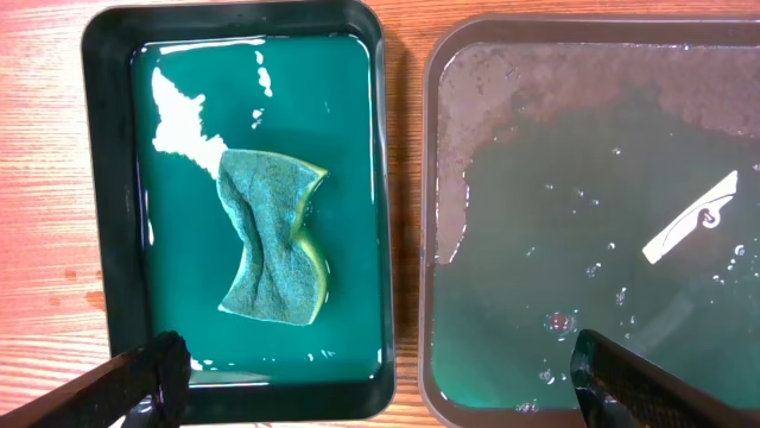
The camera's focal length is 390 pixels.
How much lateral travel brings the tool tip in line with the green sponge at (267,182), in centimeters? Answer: Relative to the jaws, the side-to-side position of the green sponge at (267,182) is 7.2 centimeters left.
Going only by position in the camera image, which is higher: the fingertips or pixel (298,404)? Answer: In the camera image, the fingertips appear higher than pixel (298,404).
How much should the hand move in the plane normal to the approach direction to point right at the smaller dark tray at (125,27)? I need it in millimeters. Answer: Aligning the claw with the smaller dark tray at (125,27) in gripper coordinates takes 164 millimeters left and 72 millimeters up.
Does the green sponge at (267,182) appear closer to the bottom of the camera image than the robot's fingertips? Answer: No.
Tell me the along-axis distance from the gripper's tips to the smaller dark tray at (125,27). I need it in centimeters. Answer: For the fingertips to be even with the smaller dark tray at (125,27), the arm must advance 20.1 centimeters.
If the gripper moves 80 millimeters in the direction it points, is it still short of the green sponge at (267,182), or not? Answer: yes
